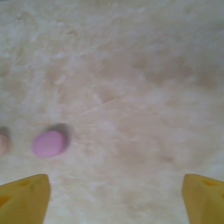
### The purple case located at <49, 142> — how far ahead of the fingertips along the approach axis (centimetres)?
18.2 centimetres

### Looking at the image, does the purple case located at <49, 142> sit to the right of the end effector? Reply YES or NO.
NO

